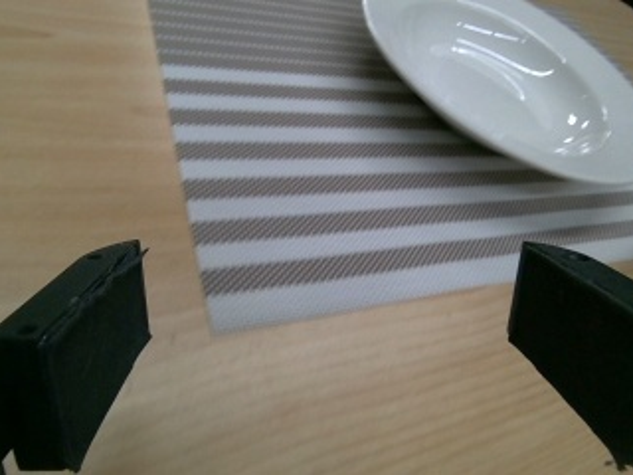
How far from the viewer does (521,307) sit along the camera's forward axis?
95mm

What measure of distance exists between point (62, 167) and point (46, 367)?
139 millimetres

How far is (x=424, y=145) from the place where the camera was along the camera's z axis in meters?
0.263

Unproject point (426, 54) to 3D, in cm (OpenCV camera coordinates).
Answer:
(7.8, -13.0, 30.9)

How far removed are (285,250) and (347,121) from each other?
0.336 feet

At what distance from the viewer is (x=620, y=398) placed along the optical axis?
0.239 feet

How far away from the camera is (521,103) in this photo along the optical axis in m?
0.327

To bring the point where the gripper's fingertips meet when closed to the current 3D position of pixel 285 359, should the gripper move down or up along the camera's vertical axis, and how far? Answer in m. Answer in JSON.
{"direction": "down", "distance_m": 0.038}

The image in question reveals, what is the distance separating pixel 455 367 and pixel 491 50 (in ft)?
0.869

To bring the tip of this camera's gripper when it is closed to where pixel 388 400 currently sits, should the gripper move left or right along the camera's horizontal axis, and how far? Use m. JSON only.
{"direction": "right", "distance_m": 0.024}

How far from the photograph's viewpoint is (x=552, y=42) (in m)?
0.342

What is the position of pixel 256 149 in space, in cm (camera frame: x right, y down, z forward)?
(-3.0, -4.4, 21.3)

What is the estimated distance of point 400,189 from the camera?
0.234 m

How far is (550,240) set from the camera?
0.253 m

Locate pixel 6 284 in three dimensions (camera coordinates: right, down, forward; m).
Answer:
(-0.105, 0.016, 0.139)

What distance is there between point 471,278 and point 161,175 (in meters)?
0.155

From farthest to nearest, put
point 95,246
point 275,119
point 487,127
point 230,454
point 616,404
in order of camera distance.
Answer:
point 487,127
point 275,119
point 95,246
point 230,454
point 616,404

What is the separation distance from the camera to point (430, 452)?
0.523 feet

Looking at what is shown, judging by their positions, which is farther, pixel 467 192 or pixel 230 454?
pixel 467 192

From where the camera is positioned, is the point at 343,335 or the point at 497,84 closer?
the point at 343,335

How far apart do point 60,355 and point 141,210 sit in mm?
121

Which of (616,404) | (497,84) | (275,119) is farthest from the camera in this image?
(497,84)

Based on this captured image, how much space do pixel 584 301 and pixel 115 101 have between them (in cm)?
20.2

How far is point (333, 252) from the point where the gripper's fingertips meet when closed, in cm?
8.1

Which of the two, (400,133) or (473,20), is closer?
(400,133)

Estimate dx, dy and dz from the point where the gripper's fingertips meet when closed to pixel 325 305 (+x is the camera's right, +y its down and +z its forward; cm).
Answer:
(0.1, 2.1, 6.4)

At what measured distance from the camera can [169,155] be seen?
0.192m
